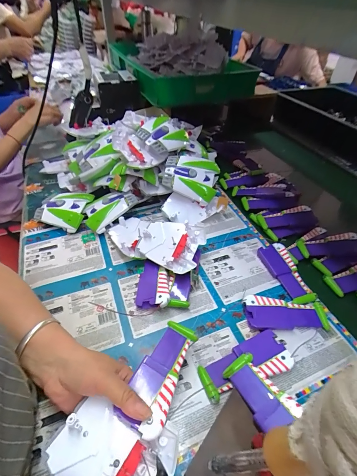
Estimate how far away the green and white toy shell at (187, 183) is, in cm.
52.4
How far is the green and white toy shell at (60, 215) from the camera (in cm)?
52.7
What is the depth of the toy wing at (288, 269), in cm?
43.6
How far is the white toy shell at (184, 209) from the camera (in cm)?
52.1
